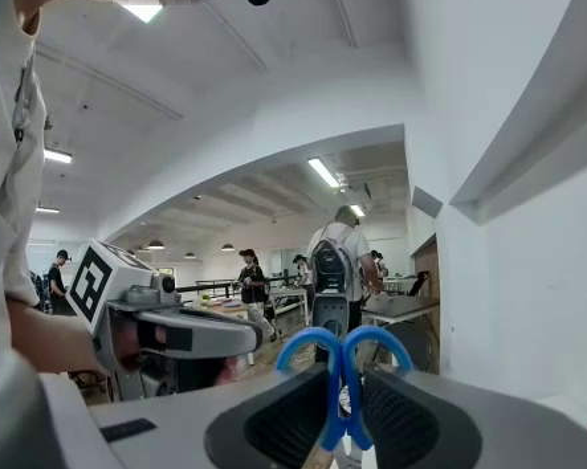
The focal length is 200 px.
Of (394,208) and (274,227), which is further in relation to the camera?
(274,227)

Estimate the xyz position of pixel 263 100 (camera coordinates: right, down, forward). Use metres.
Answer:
(-0.348, -1.325, 1.895)

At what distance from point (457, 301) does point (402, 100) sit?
1.43 metres

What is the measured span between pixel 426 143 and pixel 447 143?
284 mm

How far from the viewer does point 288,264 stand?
5209mm

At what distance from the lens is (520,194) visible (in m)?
0.42

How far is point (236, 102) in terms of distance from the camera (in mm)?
2104

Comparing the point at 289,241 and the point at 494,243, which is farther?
the point at 289,241

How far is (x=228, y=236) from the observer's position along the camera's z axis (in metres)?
5.93

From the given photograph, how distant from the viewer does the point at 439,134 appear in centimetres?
92.6

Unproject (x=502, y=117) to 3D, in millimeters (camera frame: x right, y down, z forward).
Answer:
(478, -323, 297)

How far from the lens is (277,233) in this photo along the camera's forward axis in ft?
17.87

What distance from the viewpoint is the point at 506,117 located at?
11.04 inches

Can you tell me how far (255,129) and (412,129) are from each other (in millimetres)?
1377

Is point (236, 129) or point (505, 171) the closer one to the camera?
point (505, 171)

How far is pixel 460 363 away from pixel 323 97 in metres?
2.16

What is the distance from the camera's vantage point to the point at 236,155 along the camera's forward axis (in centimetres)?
194.2

